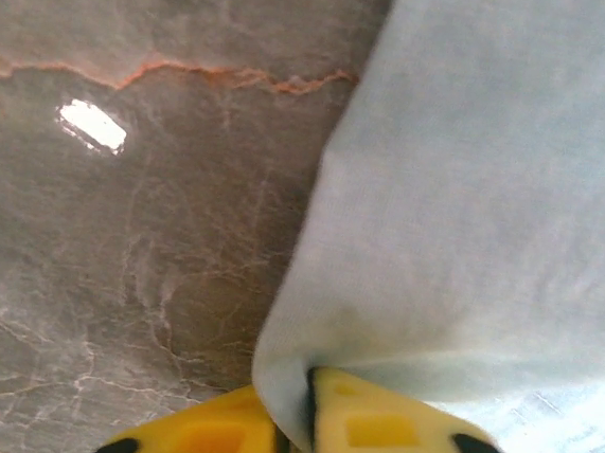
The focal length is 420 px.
[request] Estimate the true distance between the spot at pixel 50,123 and the spot at pixel 12,108.
[reply] 0.005 meters
[request] Tell me how far into the scene the spot at pixel 12,108 sits, measured from the camera.
A: 0.061 meters
B: 0.099 meters
[reply] A
[request] Between the spot at pixel 50,123 and the spot at pixel 559,422, what's closest to the camera?
A: the spot at pixel 559,422
B: the spot at pixel 50,123
[reply] B
[request] Compute the depth of the spot at pixel 274,241 in camera coordinates.
A: 0.025 meters
B: 0.076 meters
C: 0.014 meters
D: 0.043 meters
[reply] B
